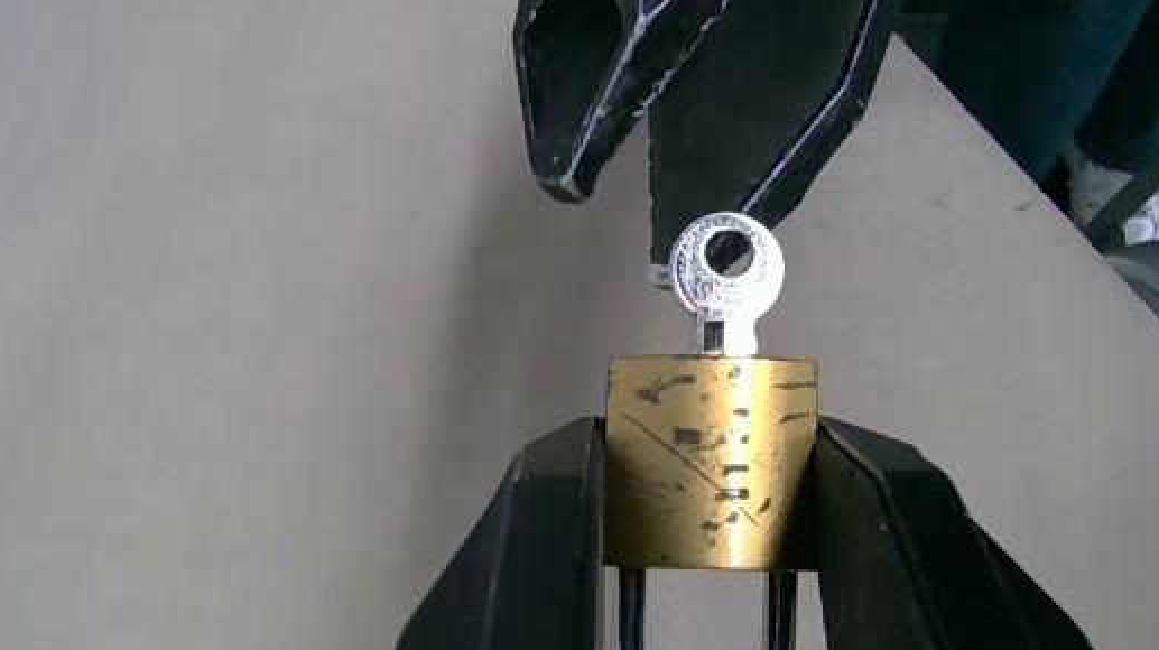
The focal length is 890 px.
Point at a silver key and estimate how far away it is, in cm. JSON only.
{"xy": [722, 301], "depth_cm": 10.4}
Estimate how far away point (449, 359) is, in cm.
21.9
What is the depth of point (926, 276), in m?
0.236
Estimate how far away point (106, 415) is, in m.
0.205
